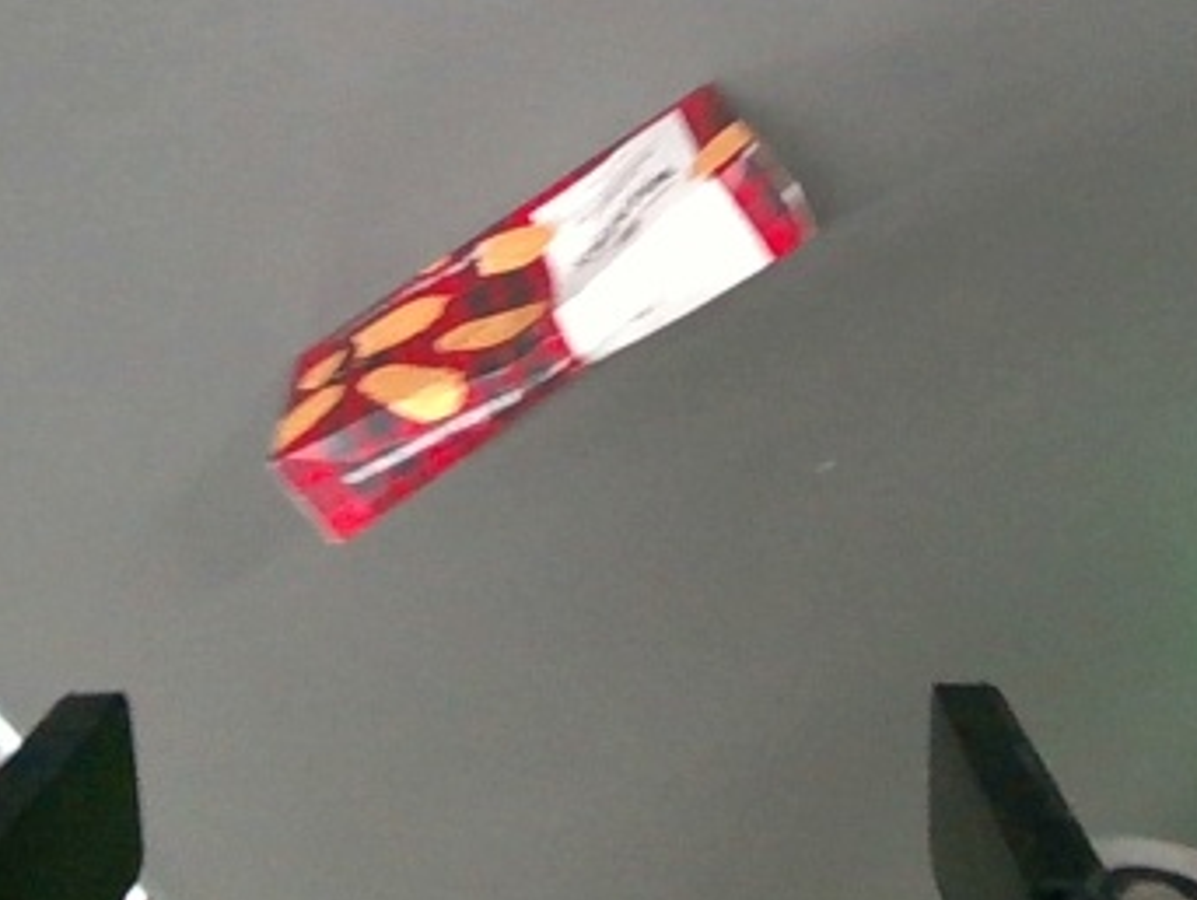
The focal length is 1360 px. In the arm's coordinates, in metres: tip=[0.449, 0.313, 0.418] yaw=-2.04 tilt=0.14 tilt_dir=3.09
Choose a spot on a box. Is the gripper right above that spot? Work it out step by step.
Box: at (544, 313)
Where the gripper would land: (526, 97)
Gap right in the picture ≈ 0.004 m
Gap up in the picture ≈ -0.066 m
Picture right, in the arm's axes = (cos(yaw), sin(yaw)) = (cos(-2.04), sin(-2.04)) = (-0.452, -0.892)
Picture up, in the arm's axes = (-sin(yaw), cos(yaw)) = (0.892, -0.452)
Move = gap right × picture right + gap up × picture up = 0.004 × (-0.452, -0.892) + (-0.066) × (0.892, -0.452) = (-0.061, 0.026) m
New position = tip + move = (0.449, 0.313) + (-0.061, 0.026) = (0.388, 0.339) m
Length of the move = √((-0.061)² + 0.026²) = 0.066 m
Lined up (within 0.02 m)? 0.066 ≥ 0.02, so no
